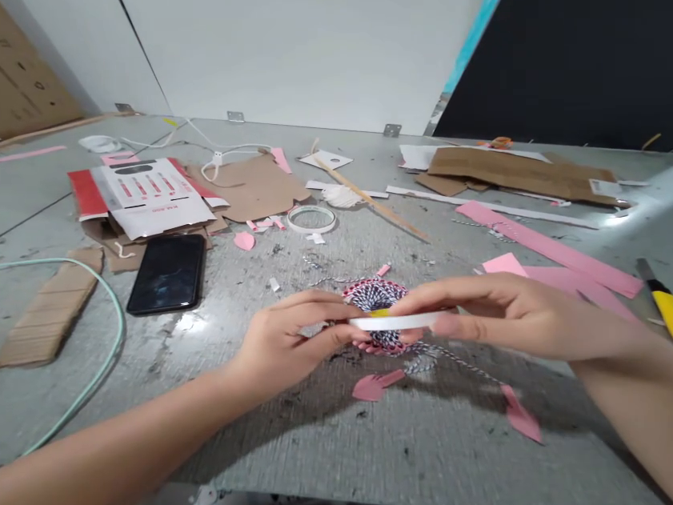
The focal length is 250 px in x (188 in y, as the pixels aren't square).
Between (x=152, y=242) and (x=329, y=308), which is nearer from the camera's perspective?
(x=329, y=308)

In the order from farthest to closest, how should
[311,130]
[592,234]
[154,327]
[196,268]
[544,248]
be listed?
[311,130] → [592,234] → [544,248] → [196,268] → [154,327]

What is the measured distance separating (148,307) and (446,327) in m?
0.325

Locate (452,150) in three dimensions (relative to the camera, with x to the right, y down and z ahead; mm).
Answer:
(292, -343, 662)

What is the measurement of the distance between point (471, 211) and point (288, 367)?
1.652ft

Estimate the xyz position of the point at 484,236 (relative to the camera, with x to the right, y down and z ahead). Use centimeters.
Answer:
(26.2, -3.9, 46.8)

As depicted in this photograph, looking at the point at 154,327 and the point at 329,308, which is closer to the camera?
the point at 329,308

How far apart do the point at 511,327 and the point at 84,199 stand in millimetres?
597

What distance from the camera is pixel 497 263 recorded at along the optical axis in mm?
388

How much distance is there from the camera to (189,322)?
0.948 ft

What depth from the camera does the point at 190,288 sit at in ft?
1.027

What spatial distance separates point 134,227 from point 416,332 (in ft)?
1.413

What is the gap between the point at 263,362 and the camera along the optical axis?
0.183m

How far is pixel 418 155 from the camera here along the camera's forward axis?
2.176ft

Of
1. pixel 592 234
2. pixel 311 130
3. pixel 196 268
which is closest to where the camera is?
pixel 196 268

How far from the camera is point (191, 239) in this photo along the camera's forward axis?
0.370 metres

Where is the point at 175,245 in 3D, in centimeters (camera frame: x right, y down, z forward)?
(-23.6, -1.2, 35.6)

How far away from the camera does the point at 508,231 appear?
0.484 meters

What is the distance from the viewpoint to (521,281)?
0.553 feet

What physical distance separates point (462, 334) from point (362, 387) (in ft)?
0.495

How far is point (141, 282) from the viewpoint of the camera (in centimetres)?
31.1

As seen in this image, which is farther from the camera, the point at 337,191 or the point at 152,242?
the point at 337,191

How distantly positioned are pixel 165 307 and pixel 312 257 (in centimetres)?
20.9
